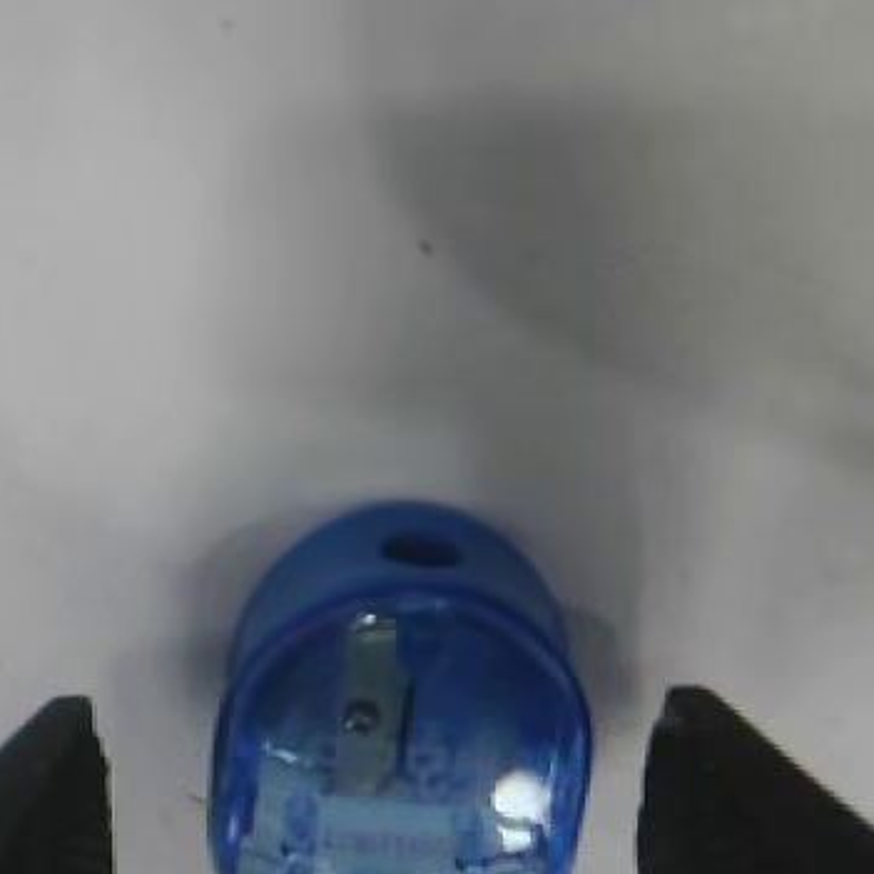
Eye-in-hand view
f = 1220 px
[request] Please give the horizontal and the vertical move that line up the jaws with the blue pencil sharpener.
[reply] 0.3 cm right, 0.2 cm down
[request] Could you estimate how far the blue pencil sharpener is from the camera?
[reply] 11.8 cm
